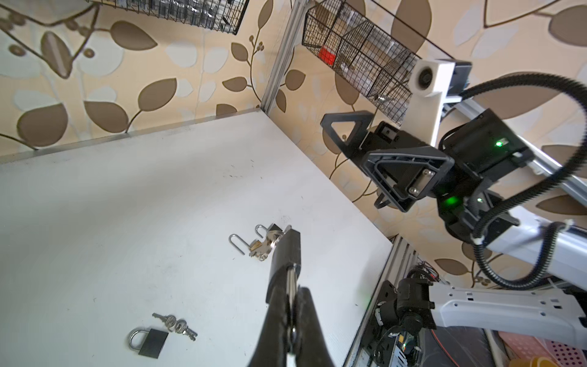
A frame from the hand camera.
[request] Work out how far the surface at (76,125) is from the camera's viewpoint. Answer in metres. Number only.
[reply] 0.46
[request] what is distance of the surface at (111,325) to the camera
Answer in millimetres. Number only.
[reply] 316
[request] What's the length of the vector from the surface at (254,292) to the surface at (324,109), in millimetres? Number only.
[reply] 617
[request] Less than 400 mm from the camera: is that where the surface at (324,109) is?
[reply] no
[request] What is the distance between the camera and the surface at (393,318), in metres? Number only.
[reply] 0.46
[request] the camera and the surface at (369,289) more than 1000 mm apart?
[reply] no
